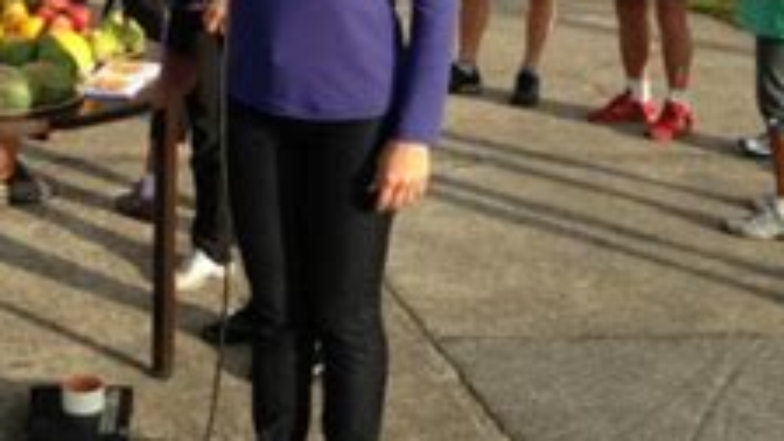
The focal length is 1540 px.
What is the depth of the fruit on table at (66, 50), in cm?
411.7
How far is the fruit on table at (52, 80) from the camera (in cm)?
387.1
